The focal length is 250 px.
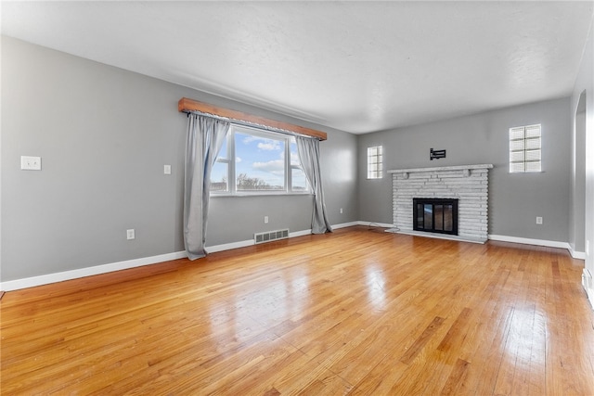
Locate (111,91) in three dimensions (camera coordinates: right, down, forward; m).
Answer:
(-2.14, -1.23, 2.87)

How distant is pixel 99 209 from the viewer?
9.18 ft

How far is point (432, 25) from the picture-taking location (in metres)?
2.16

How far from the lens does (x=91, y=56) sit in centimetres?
267

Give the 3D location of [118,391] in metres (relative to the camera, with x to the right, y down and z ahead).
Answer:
(-0.84, 0.91, 1.16)

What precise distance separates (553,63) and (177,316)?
15.1ft

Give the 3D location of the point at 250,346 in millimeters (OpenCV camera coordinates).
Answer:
(-284, 899, 1502)

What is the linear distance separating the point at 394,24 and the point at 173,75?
2.58m

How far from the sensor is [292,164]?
5000mm

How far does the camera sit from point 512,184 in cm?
433

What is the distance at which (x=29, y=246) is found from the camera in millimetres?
2416

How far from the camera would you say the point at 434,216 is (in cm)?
514

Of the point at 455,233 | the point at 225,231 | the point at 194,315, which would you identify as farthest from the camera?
the point at 455,233

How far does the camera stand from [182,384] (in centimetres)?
120

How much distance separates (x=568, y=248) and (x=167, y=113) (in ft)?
20.2

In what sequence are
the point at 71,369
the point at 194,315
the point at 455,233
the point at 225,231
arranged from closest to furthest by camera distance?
the point at 71,369, the point at 194,315, the point at 225,231, the point at 455,233

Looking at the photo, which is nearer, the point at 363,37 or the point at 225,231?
the point at 363,37

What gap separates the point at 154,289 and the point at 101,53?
98.8 inches

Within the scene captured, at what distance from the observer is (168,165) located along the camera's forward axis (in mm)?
3297

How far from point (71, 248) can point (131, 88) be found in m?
1.93

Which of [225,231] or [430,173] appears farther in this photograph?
[430,173]

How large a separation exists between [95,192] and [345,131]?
5.09 meters

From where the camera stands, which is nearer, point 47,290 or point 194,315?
point 194,315
